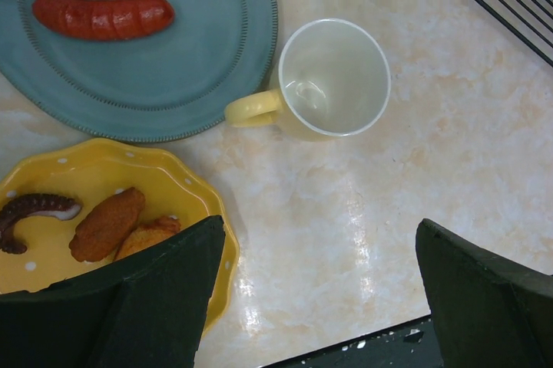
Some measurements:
As the wrist camera sees it, which direction, right or left, brings the gripper toward contact with the red sausage at pixel (122, 19)?
left
Which of the gripper's sides, left or right, faces the red sausage at pixel (122, 19) from the wrist camera's view?
left
If this picture were projected onto a translucent screen, which side would the blue-grey plate at pixel (144, 90) be on for someone watching from behind it: left or right?
right
